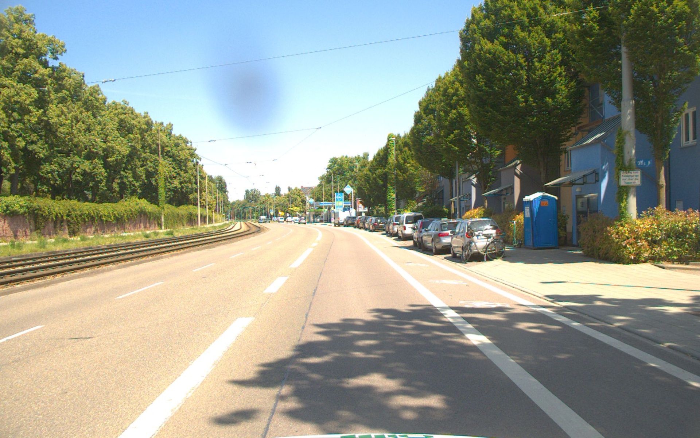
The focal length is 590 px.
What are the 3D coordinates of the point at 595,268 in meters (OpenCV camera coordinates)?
(6.83, 1.43, 16.77)

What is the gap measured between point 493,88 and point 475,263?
9.90 m

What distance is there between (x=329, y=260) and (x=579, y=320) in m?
12.0

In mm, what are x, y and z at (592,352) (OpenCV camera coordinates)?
(2803, 1542, 6958)

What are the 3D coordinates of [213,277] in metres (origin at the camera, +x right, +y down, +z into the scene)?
(-3.75, 1.56, 15.56)

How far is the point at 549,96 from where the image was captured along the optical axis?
2591 cm

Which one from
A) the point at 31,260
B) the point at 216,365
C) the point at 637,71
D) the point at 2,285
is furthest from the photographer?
the point at 31,260

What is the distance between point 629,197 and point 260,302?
1663 centimetres

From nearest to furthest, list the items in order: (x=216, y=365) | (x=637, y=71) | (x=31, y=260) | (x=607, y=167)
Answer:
(x=216, y=365), (x=637, y=71), (x=607, y=167), (x=31, y=260)

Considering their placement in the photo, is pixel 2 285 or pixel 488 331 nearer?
pixel 488 331

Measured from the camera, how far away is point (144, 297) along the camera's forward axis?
11922 mm

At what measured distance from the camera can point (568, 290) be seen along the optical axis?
1276cm

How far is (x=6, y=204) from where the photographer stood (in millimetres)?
37572

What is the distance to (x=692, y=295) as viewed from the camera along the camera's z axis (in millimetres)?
11214

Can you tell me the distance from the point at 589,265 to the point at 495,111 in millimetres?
11480

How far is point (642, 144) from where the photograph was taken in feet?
72.3

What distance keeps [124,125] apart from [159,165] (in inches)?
260

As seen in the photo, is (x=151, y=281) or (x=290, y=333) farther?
(x=151, y=281)

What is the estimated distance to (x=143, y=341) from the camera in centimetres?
752

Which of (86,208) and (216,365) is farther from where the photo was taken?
(86,208)

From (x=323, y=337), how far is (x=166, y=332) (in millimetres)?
2284

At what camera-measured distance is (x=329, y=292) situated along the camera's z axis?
11806mm

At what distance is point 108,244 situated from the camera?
35.2 metres
